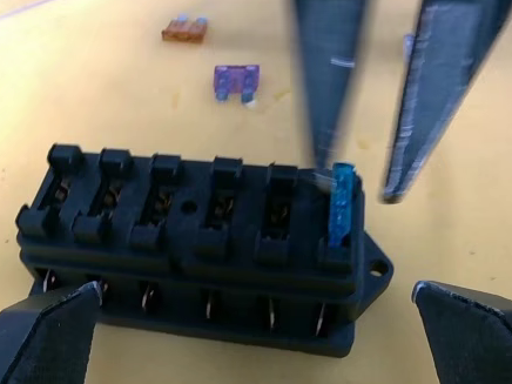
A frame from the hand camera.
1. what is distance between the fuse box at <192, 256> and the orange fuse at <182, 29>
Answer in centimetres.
Roughly 14.3 centimetres.
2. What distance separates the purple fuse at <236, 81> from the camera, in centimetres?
Estimated at 18.7 centimetres.
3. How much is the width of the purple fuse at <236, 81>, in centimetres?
I'd estimate 1.2 centimetres.
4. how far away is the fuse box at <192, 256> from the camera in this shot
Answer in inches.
About 4.6 inches.
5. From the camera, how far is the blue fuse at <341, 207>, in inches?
Looks like 4.3 inches.
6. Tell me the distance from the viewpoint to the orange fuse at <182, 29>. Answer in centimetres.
21.4 centimetres, roughly.
